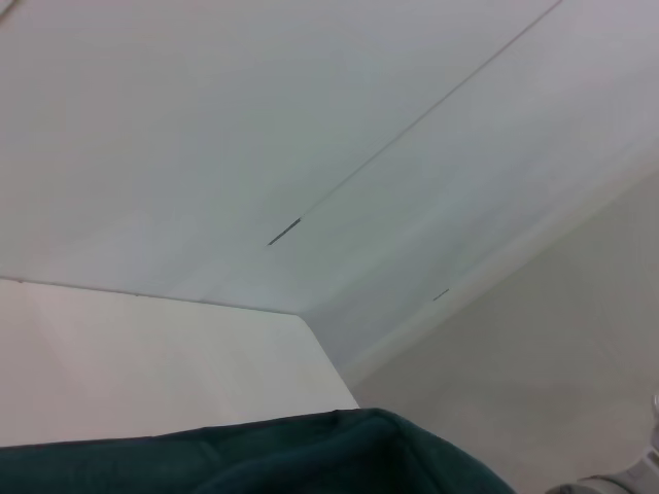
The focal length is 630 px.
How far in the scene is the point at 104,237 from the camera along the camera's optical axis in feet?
1.587

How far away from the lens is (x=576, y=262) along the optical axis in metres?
1.474

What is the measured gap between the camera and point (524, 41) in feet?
1.855

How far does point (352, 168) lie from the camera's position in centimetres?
59.3

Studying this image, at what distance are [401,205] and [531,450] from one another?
960 millimetres

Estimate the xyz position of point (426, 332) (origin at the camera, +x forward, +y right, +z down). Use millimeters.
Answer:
(1529, 252, 203)

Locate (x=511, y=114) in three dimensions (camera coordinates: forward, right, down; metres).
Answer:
(0.685, 0.204, -0.147)

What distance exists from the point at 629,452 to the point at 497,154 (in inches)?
38.67

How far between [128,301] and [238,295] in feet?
0.544

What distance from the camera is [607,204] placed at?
4.686ft

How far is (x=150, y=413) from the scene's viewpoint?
507mm

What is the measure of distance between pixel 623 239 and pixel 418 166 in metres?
0.976

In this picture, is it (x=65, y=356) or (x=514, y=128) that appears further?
(x=514, y=128)

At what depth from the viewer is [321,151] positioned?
0.540 meters

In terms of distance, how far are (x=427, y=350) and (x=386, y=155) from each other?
1008 mm

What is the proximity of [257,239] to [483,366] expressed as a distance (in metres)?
1.027

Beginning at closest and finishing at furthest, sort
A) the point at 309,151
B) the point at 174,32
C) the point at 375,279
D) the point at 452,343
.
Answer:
the point at 174,32 → the point at 309,151 → the point at 375,279 → the point at 452,343

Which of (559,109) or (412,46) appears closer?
(412,46)

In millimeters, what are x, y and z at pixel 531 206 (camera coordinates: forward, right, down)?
(1057, 350, -73)

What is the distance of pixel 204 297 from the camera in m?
0.683

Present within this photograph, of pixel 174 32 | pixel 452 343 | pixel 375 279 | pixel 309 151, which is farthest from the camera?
pixel 452 343

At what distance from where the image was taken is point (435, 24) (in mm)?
470

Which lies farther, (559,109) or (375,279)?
(375,279)
